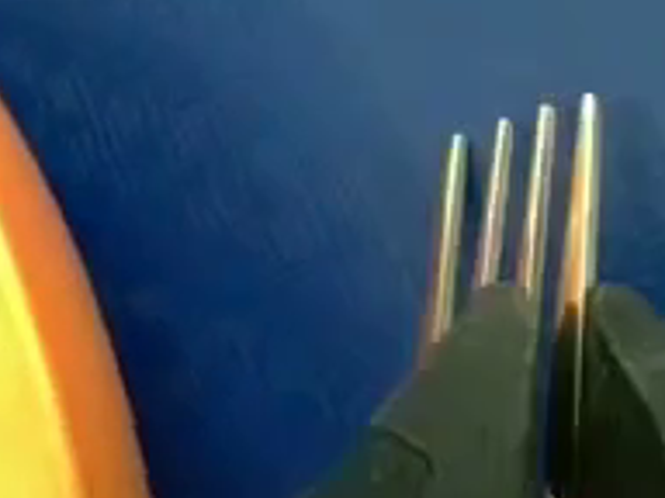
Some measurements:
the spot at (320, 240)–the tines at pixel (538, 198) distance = 29 mm
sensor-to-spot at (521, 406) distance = 79 mm
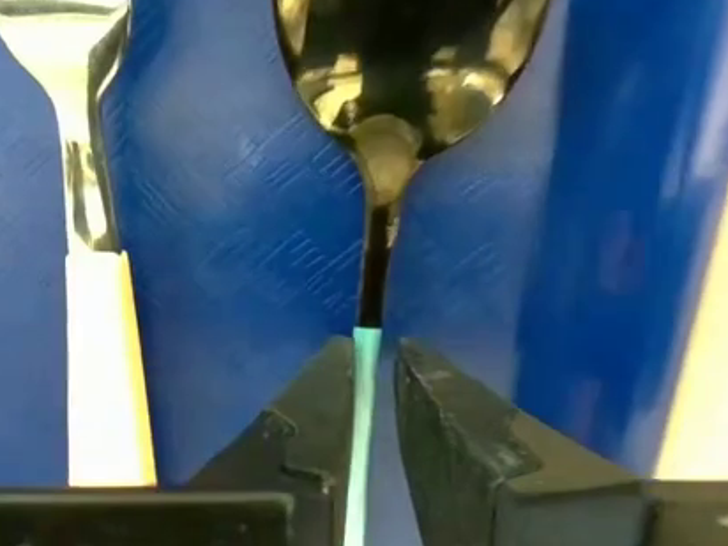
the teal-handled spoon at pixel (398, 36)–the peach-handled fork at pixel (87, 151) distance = 54 mm
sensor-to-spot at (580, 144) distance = 103 mm
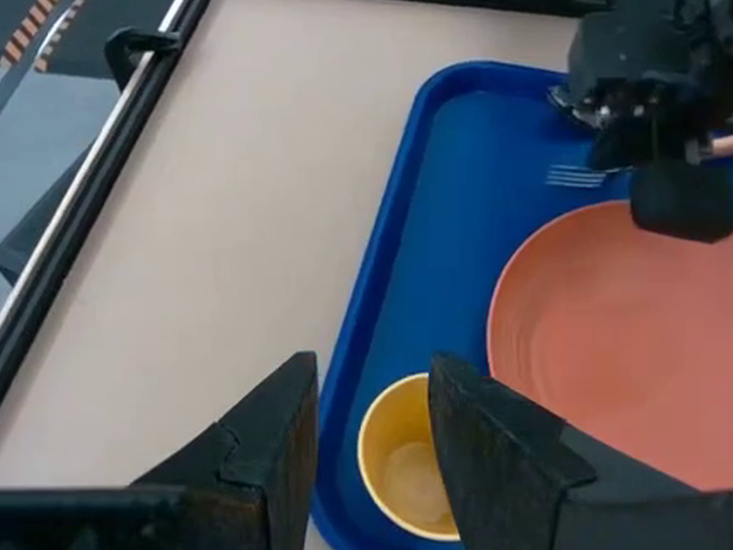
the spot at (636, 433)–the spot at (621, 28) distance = 260 mm
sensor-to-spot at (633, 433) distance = 386 mm
